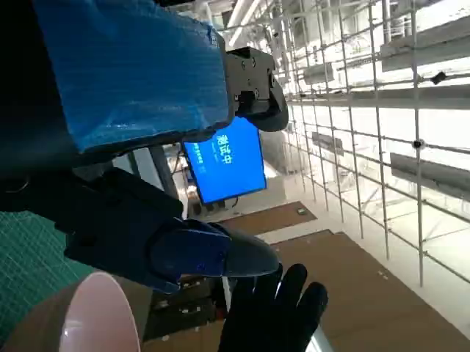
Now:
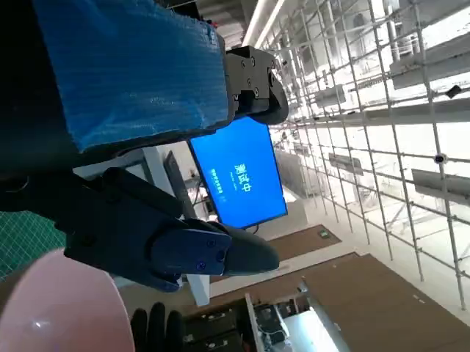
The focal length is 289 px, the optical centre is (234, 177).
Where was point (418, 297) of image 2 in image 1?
[383, 273]
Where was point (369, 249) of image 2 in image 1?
[342, 227]
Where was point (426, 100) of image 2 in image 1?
[411, 85]
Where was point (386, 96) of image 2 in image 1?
[374, 78]
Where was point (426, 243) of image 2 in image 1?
[395, 224]
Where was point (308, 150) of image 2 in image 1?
[292, 127]
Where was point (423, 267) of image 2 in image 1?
[390, 246]
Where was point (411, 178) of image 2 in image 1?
[389, 161]
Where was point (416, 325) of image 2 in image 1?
[378, 298]
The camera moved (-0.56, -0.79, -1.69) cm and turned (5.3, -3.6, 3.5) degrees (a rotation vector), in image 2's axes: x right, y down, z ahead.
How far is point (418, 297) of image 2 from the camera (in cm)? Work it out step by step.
In image 1: (383, 273)
Lens distortion: small
With the camera's turn undone = (383, 273) rotated by (-5.3, 3.6, -3.5) degrees = (420, 297)
Disparity in x = 420 − 418 = 2 px, too small to triangulate
Depth ≈ 269.5 cm
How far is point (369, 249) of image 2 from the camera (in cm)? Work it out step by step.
In image 1: (342, 227)
Lens distortion: small
With the camera's turn undone = (342, 227) rotated by (-5.3, 3.6, -3.5) degrees = (369, 249)
Disparity in x = 369 − 369 = 0 px, too small to triangulate
Depth ≈ 389.7 cm
